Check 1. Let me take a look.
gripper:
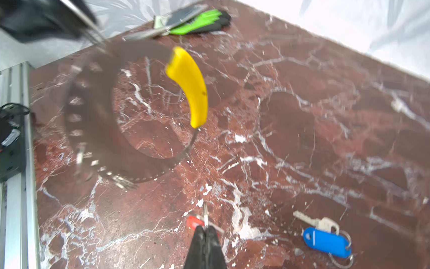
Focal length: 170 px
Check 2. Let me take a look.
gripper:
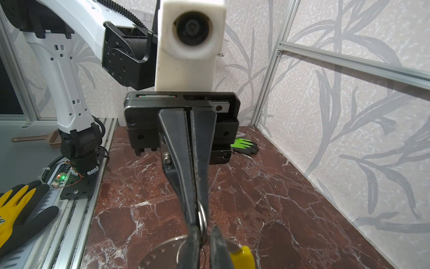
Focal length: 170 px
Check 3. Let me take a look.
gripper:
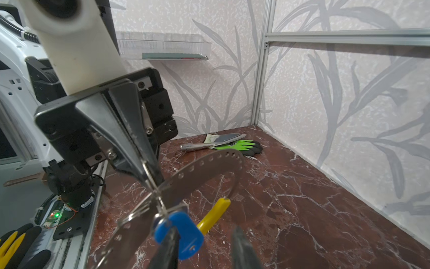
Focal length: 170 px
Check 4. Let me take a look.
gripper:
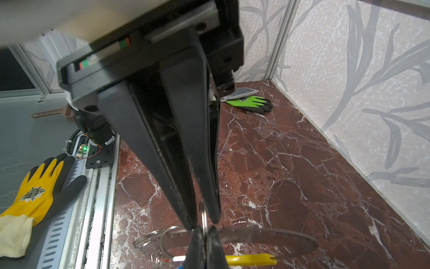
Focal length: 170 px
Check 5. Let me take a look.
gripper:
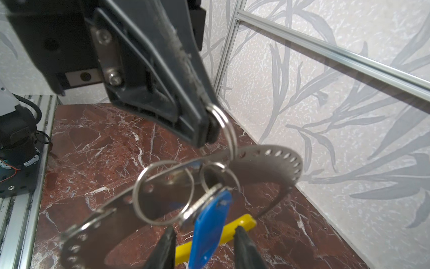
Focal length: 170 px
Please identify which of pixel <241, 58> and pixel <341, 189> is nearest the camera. Pixel <341, 189>.
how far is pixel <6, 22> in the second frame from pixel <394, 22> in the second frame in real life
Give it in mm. Around 1126 millimetres.
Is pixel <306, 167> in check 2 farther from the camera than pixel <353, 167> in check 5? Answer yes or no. Yes.
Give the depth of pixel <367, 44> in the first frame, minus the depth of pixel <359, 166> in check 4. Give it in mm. -146 millimetres.
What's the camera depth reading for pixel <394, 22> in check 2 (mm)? Around 485 millimetres.
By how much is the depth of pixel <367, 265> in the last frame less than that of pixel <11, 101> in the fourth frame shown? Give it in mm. 91 millimetres.
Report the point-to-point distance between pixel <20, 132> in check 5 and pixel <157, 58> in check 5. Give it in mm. Around 475 millimetres.
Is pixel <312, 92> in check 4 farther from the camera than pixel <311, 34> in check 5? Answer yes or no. Yes.
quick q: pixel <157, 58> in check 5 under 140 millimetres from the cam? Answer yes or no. Yes.
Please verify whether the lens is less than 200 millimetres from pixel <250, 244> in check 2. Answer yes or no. No.
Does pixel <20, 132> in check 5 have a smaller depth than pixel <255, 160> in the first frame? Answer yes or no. No.
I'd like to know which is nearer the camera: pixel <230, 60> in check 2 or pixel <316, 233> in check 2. Pixel <316, 233> in check 2.
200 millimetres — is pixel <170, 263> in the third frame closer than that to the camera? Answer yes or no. Yes.
